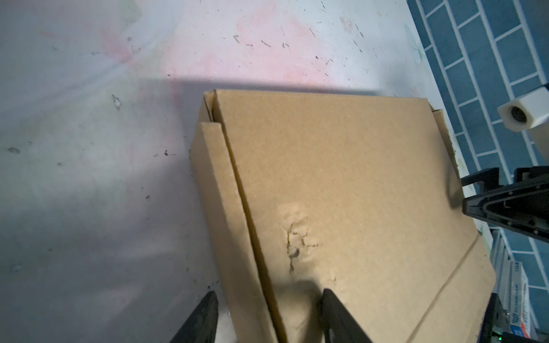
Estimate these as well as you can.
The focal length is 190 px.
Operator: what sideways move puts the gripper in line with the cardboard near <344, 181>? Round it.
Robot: 5 cm right, roughly.
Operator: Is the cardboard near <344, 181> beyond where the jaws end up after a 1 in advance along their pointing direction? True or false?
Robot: True
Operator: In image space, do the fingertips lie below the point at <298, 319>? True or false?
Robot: False.
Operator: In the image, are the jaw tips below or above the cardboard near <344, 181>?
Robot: The jaw tips appear below the cardboard near <344, 181> in the image.
